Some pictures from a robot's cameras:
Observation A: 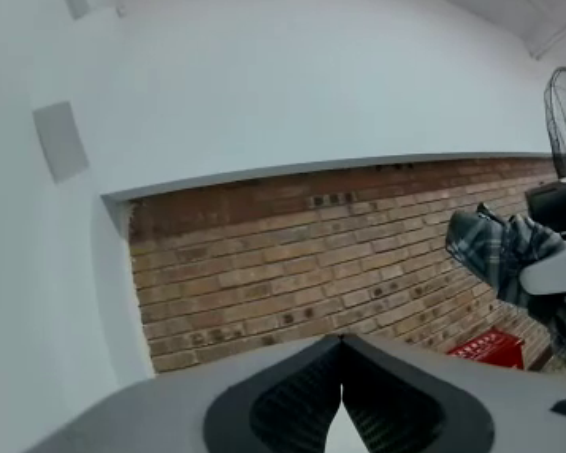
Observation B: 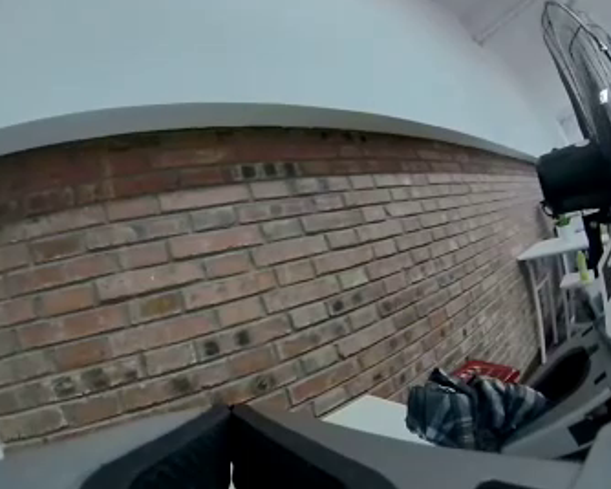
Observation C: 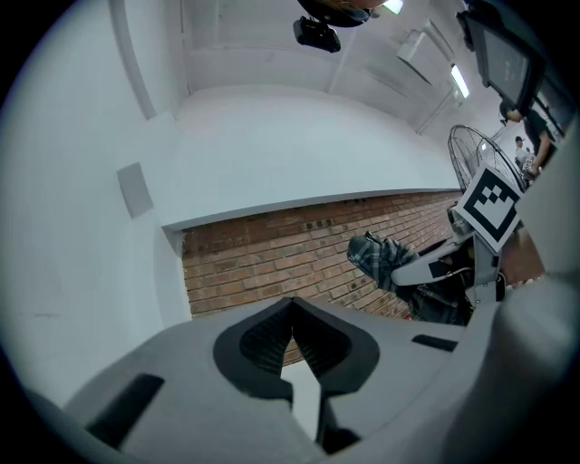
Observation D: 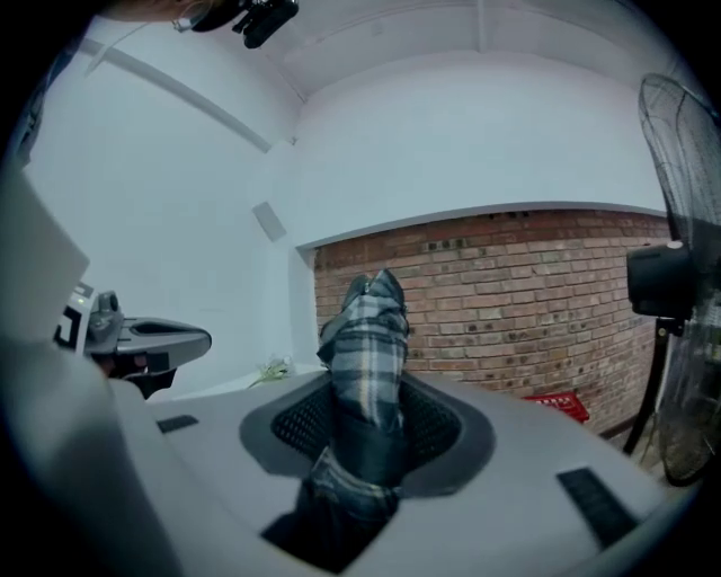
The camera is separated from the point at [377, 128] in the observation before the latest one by 124.6 cm.
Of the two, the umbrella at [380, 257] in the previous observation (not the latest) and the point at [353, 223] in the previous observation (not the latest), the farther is the point at [353, 223] in the previous observation (not the latest).
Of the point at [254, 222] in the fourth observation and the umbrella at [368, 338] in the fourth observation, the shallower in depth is the umbrella at [368, 338] in the fourth observation.
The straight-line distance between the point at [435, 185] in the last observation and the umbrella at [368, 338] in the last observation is 83.2 cm.
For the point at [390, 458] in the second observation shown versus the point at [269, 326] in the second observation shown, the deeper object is the point at [269, 326] in the second observation shown.
